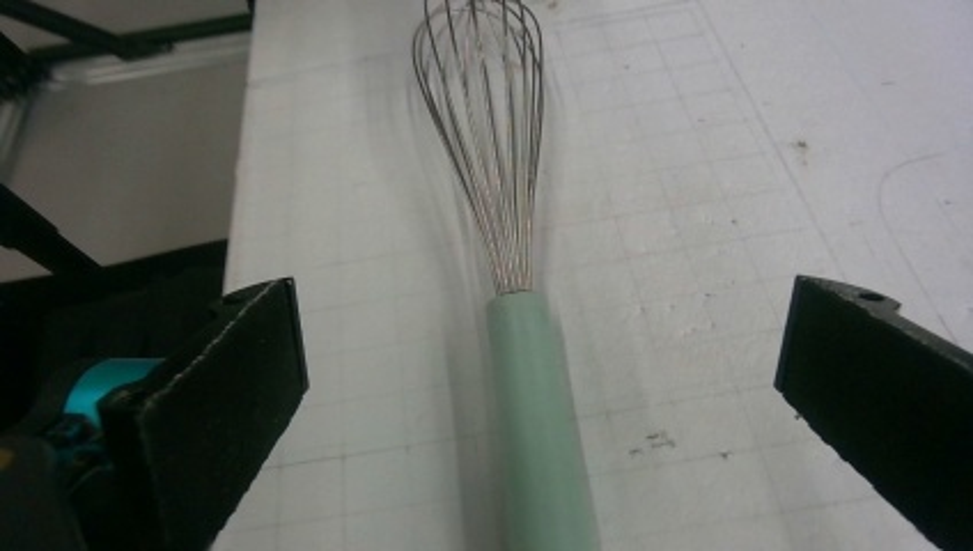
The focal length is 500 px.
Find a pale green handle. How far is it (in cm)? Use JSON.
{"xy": [551, 524], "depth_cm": 14.5}
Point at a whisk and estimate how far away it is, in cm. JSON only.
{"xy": [478, 47], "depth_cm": 26.6}
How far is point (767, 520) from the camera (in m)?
0.158
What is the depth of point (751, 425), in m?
0.170
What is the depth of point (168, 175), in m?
1.122
